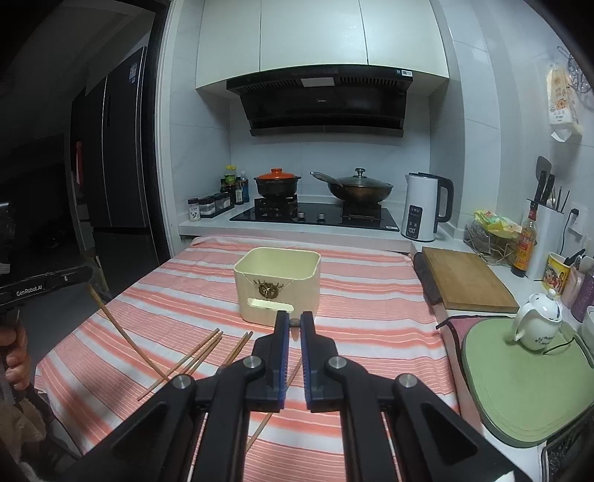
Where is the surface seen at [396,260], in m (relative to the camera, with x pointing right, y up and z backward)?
(0.351, -0.014, -0.717)

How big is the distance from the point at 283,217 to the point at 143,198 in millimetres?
721

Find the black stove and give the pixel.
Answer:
[316,214]

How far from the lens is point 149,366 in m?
0.334

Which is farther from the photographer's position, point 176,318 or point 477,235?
point 477,235

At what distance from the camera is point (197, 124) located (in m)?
1.003

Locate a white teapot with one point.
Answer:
(537, 322)

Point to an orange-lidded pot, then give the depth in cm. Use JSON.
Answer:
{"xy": [276, 183], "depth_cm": 105.8}

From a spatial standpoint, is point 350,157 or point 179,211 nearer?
point 179,211

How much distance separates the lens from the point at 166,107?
75.4cm

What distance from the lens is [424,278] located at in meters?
0.534

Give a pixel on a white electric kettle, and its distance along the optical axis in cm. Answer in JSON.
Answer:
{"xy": [423, 211], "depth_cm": 69.6}

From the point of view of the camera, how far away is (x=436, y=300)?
42.4cm

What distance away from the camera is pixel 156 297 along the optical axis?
543 mm

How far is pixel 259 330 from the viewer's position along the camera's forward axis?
1.478 feet

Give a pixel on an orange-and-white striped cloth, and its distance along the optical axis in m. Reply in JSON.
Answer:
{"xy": [372, 297], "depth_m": 0.539}

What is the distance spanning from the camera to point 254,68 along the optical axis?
79.7 centimetres

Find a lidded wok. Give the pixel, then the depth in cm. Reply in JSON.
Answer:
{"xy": [360, 189], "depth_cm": 90.1}

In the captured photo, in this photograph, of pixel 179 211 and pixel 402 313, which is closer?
pixel 402 313

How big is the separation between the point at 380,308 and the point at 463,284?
0.717ft

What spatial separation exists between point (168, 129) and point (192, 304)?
82.4 centimetres

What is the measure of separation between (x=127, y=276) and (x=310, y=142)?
4.777 feet

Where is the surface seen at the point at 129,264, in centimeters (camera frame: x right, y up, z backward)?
(-102.7, -5.2, -117.1)
